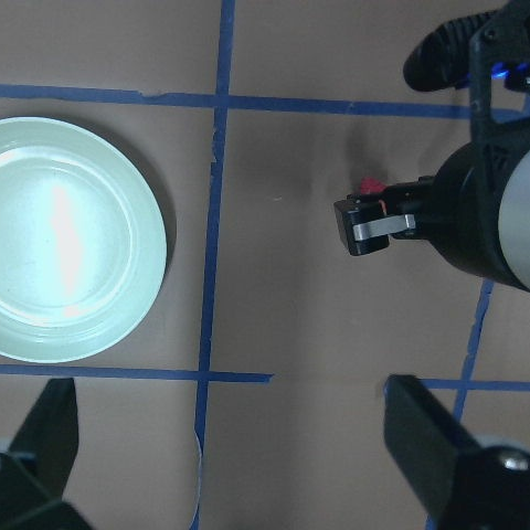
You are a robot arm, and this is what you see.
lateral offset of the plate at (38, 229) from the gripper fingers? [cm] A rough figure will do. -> 14 centimetres to the left
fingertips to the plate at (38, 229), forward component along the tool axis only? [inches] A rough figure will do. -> 10 inches
